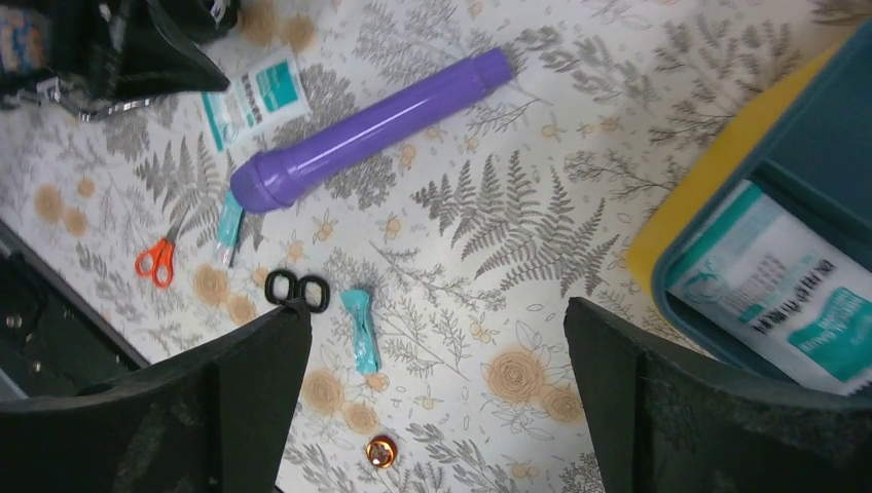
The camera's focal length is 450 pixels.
Once the picture is rotated 180 degrees, which would have the smaller top-origin y pixel value, the gauze dressing packet near column 758, row 274 or the purple cylinder near column 283, row 172?
(A) the gauze dressing packet
(B) the purple cylinder

(A)

If motion from the gauze dressing packet near column 758, row 274's position to the purple cylinder near column 283, row 172's position continued one more equal step, would it end up to the right or left of the purple cylinder near column 283, row 172?
(A) left
(B) right

(A)

Which side of the photo, top or bottom, should a crop start from so that the gauze dressing packet near column 758, row 274 disappears before the purple cylinder near column 283, row 172?
(A) top
(B) bottom

(B)

Drawing a vertical line through the purple cylinder near column 283, row 172, how many of the gauze dressing packet near column 758, row 274 and the purple cylinder near column 283, row 172 lie strictly to its left in the picture: one or none?
(A) none
(B) one

(A)

